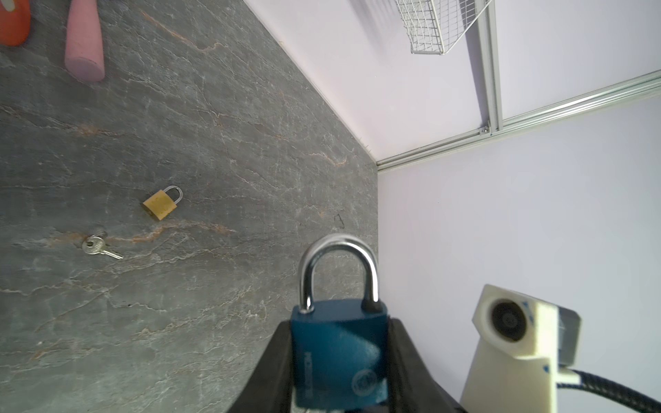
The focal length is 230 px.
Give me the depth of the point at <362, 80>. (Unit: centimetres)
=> around 63 cm
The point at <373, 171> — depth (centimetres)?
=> around 84 cm
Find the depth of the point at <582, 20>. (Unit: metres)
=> around 0.47 m
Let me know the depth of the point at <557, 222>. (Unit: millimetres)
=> around 579 mm
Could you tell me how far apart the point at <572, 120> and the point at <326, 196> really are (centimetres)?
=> around 71 cm
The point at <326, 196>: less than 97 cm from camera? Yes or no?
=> yes
